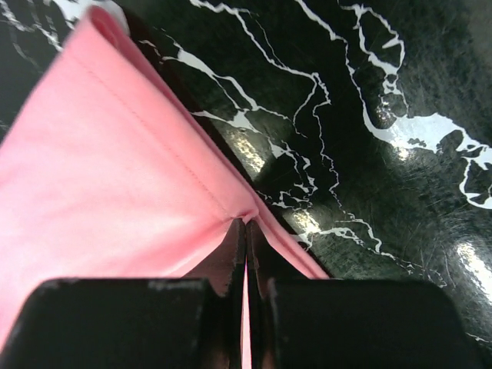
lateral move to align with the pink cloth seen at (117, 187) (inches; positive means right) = -2.8
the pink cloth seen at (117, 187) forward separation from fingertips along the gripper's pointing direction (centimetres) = 2.6
